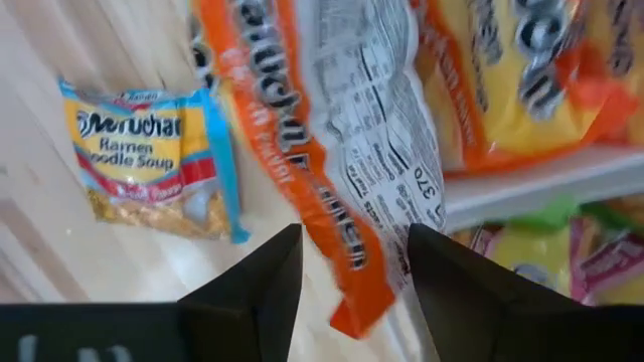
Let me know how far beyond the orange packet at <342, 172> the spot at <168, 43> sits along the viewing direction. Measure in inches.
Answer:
5.0 inches.
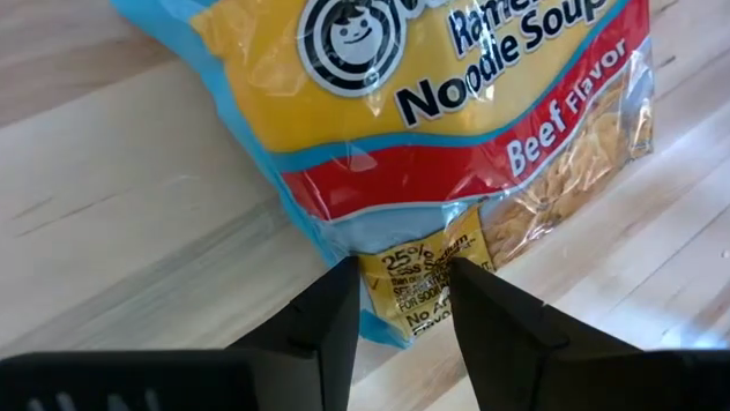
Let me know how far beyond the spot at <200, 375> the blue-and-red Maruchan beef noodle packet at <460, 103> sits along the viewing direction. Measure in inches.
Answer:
2.0 inches.
